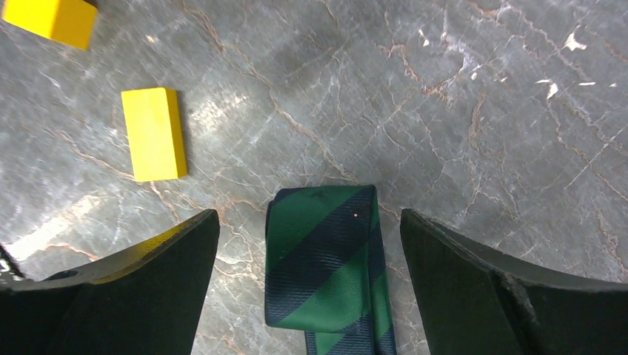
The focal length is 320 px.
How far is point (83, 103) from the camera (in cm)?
18.8
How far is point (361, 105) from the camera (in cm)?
17.8
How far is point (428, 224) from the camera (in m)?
0.119
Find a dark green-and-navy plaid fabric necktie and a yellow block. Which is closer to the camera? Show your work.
Dark green-and-navy plaid fabric necktie: at (328, 301), depth ≈ 14.2 cm
Yellow block: at (149, 103), depth ≈ 17.2 cm
Depths: 14.2 < 17.2
Closer: dark green-and-navy plaid fabric necktie
